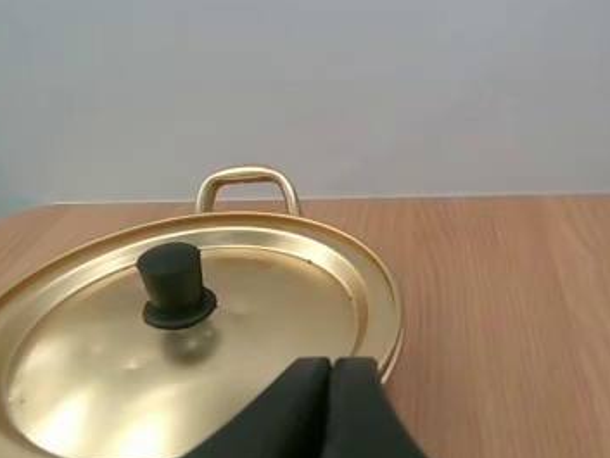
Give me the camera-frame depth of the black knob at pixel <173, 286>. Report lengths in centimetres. Maybe 24.8 centimetres.
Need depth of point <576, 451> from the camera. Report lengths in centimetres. Somewhere near 27.2 centimetres.
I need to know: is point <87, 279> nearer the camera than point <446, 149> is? yes
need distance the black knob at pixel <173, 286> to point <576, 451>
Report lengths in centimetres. The distance is about 17.8 centimetres.
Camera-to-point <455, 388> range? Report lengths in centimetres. The depth is 31.7 centimetres.
